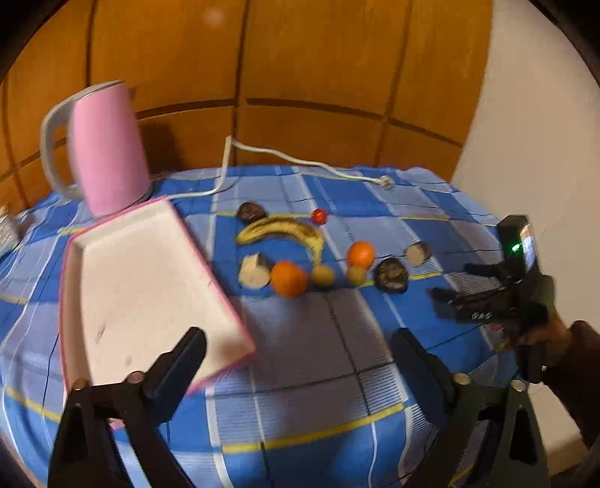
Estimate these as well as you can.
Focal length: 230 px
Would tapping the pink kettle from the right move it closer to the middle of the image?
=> no
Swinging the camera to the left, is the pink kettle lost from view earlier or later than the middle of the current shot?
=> later
